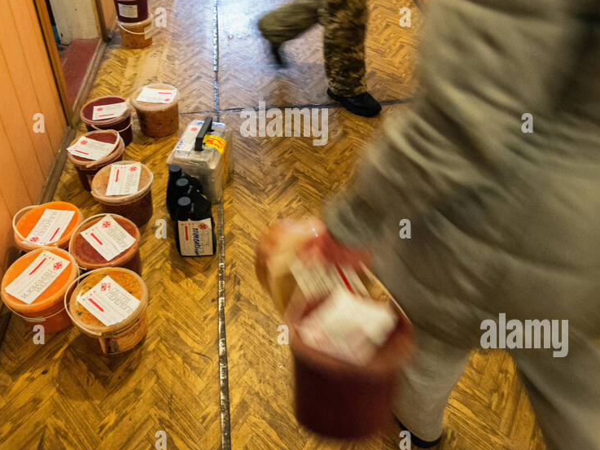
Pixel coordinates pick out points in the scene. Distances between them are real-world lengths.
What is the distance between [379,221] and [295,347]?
23 centimetres

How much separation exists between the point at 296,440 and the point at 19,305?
944 millimetres

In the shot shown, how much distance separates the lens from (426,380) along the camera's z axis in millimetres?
1337

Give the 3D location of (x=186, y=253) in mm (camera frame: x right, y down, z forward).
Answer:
(-433, 103, 2058)

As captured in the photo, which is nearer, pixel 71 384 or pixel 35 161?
pixel 71 384

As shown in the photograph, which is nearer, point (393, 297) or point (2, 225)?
point (393, 297)

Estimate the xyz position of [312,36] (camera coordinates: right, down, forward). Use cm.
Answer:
(8, -121, 330)

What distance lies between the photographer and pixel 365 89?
9.10 feet

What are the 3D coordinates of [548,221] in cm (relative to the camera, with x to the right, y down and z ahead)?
(33, -1, 74)

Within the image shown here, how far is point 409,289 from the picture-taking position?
0.95 meters

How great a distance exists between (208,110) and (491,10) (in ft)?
7.54

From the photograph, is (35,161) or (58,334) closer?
(58,334)

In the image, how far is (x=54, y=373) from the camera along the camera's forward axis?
5.73ft

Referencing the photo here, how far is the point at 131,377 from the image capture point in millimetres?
1744

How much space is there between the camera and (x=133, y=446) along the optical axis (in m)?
1.60

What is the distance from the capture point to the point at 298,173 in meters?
2.44

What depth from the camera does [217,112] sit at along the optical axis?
274cm

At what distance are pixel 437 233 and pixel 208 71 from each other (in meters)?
2.48

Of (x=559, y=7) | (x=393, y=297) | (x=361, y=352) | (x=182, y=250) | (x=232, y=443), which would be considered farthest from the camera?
(x=182, y=250)

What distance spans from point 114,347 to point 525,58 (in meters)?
1.52

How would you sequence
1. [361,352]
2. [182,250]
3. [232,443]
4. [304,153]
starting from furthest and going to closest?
[304,153], [182,250], [232,443], [361,352]

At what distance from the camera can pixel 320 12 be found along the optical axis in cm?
256

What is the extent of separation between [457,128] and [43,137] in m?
2.08
